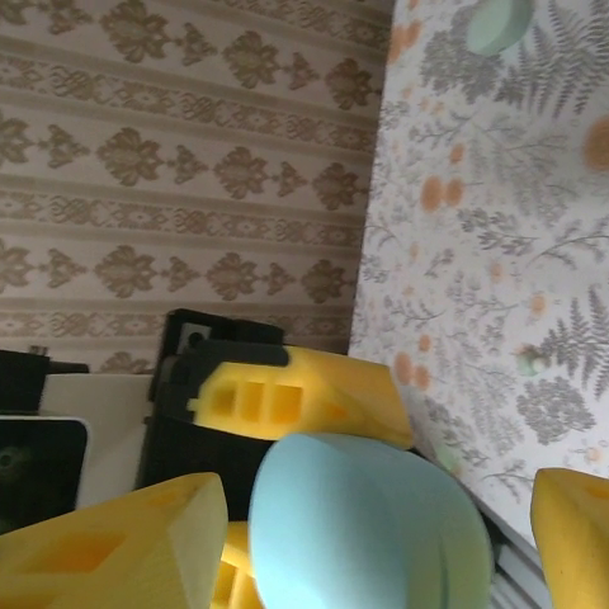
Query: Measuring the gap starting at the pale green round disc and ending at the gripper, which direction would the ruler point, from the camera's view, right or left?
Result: left
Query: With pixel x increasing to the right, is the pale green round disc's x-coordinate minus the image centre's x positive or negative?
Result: positive
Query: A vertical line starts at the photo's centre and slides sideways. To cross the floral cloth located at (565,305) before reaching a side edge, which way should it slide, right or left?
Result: right
